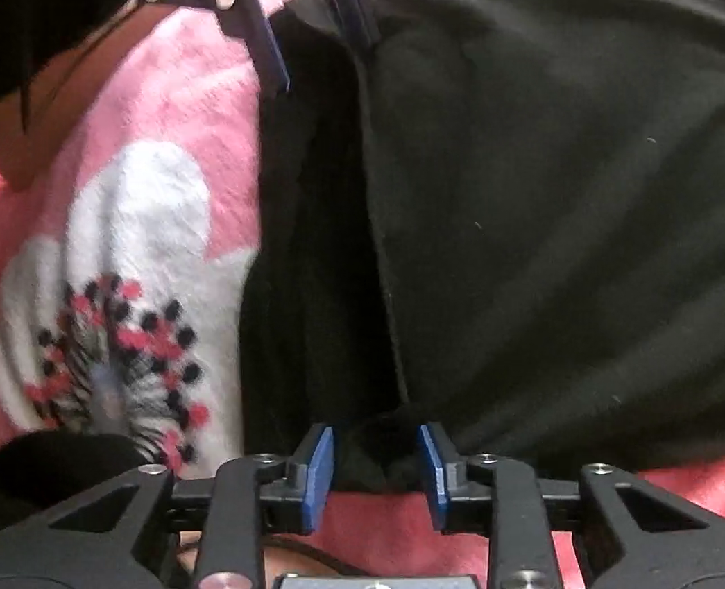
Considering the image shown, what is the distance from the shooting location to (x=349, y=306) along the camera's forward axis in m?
0.196

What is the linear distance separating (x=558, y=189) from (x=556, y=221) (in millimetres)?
14

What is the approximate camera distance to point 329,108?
0.218 m

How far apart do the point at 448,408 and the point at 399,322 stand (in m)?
0.036

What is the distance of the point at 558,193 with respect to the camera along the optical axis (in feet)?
0.608

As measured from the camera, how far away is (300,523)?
0.092 m

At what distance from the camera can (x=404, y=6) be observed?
0.221m

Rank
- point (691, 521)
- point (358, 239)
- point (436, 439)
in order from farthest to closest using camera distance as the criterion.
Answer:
point (358, 239) > point (436, 439) > point (691, 521)

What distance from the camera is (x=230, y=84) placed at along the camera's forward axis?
0.246 metres

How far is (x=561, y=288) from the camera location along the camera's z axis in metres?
0.177

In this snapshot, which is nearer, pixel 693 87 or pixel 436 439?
pixel 436 439

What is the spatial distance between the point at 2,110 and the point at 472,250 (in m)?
0.295

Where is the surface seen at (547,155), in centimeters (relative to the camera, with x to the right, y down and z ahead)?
(7.2, -5.5, 19.0)

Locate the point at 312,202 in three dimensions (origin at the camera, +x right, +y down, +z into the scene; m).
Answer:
(-0.020, -0.037, 0.208)

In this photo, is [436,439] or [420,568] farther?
[420,568]

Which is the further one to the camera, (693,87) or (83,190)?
(83,190)

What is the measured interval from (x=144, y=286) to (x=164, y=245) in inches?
0.87

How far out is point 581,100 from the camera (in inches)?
7.59

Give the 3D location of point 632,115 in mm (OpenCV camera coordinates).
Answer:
(112, -76, 187)

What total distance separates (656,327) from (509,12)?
0.156m

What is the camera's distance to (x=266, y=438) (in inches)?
7.67

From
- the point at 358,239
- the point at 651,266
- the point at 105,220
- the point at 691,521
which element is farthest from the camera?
the point at 105,220

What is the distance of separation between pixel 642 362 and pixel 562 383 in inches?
1.20
